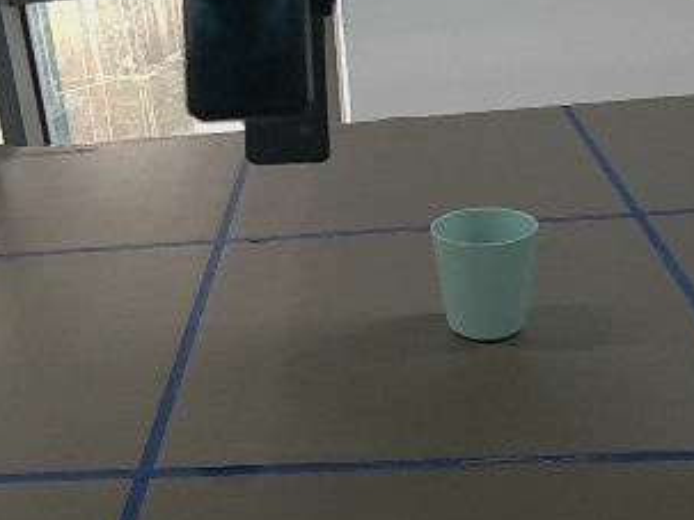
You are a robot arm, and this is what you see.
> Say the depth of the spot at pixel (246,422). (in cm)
73
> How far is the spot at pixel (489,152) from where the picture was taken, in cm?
124
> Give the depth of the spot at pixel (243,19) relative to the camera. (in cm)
17
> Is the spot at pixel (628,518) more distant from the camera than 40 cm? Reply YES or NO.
YES.
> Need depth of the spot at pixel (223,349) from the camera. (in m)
0.83
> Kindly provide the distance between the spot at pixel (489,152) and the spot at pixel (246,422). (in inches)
24
